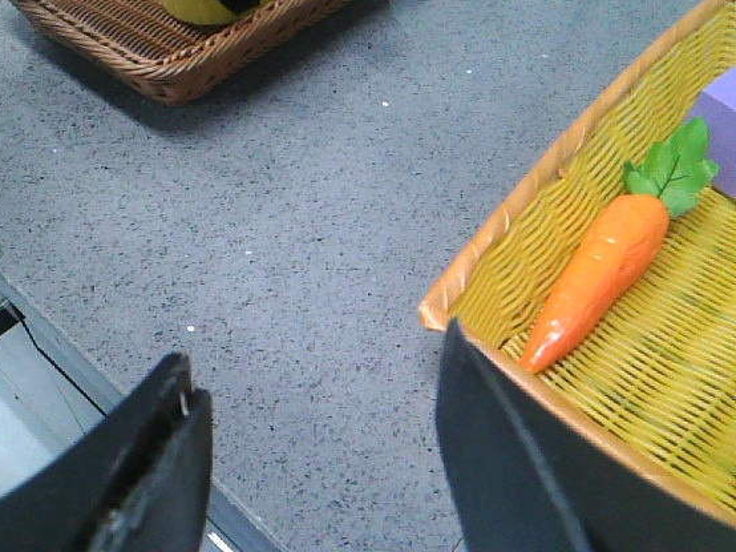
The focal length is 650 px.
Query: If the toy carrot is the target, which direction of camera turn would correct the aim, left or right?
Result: right
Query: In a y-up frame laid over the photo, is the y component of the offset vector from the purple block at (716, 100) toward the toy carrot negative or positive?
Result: negative
